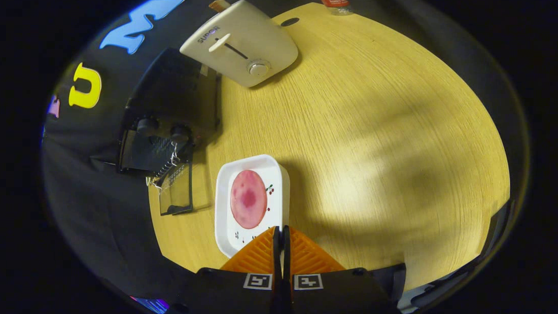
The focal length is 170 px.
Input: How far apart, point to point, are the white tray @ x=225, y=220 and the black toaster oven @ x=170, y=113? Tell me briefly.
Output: Just about 22cm.
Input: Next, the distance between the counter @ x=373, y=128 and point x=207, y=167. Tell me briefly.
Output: About 32cm.
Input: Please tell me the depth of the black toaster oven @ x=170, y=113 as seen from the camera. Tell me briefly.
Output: Maybe 23cm.
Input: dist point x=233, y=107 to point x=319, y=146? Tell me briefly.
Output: Roughly 22cm.
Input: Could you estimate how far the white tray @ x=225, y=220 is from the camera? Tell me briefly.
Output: I'd say 22cm.
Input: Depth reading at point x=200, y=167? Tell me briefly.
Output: Roughly 36cm from the viewpoint.
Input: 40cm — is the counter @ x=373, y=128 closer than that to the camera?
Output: yes
